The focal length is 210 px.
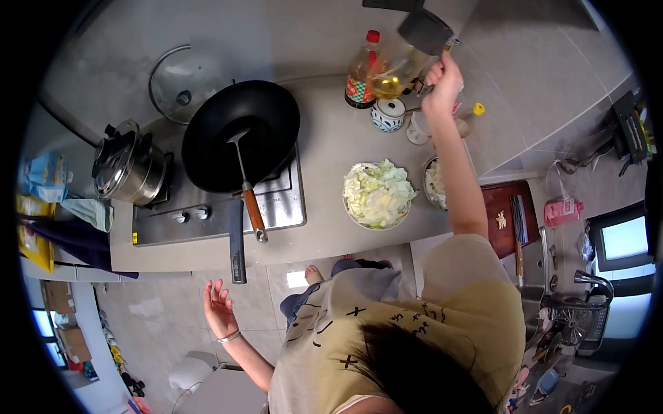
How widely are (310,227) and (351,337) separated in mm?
386

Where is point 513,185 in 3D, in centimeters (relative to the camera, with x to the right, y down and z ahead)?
(71.8, -9.7, 65.6)

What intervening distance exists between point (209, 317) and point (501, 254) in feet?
2.922

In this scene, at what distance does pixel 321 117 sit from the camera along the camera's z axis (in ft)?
2.186

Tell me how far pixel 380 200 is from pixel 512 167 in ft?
2.116

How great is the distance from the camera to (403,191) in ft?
1.826

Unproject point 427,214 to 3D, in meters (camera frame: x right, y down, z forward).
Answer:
(0.293, 0.020, 0.664)

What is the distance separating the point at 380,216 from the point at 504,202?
52.2 centimetres

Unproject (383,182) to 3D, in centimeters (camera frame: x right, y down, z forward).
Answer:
(10.8, -6.4, 52.0)

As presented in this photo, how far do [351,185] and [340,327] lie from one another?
36.0 centimetres

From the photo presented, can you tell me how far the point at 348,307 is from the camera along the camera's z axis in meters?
0.269

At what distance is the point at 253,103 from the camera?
0.522 metres

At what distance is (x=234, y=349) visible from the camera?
0.328 m

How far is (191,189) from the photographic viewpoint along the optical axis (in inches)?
25.96

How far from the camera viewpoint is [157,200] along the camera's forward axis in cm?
54.3

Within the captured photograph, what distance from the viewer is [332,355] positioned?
210 millimetres

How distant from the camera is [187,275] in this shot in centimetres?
129.8
